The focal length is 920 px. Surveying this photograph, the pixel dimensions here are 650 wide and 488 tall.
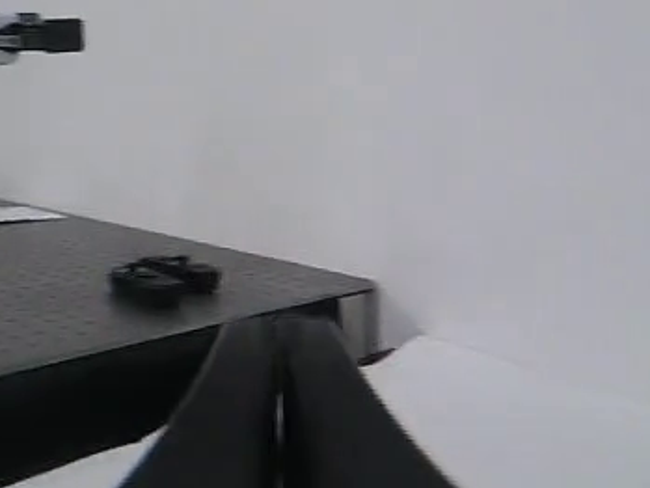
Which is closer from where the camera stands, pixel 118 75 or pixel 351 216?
pixel 351 216

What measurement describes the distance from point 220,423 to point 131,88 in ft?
3.826

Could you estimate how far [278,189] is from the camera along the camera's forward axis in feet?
3.513

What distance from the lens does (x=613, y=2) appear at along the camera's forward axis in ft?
2.599

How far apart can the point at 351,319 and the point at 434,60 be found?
0.280m

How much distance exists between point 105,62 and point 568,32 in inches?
26.17

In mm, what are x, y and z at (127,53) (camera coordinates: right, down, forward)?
(-264, -255, 1200)

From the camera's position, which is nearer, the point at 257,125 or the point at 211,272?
the point at 211,272

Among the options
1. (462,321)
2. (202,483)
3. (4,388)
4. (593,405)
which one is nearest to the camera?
(202,483)

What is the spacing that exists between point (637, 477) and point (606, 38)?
360 mm

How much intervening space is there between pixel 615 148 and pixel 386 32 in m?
0.263

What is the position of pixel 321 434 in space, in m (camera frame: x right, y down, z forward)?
(0.000, 0.018, 0.090)

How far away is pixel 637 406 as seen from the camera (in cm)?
82.2

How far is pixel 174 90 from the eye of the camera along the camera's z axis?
3.792ft

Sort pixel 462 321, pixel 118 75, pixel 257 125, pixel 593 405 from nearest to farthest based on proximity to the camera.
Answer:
1. pixel 593 405
2. pixel 462 321
3. pixel 257 125
4. pixel 118 75

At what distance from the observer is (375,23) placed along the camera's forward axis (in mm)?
945

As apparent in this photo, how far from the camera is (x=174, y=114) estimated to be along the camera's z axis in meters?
1.164

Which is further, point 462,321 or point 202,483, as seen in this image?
point 462,321

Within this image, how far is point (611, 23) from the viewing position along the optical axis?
31.35 inches

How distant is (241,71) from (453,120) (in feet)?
0.964

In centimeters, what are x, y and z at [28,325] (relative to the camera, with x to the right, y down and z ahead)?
(-25.0, 6.8, 78.0)

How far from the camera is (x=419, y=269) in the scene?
0.963 meters

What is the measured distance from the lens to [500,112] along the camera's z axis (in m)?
0.875
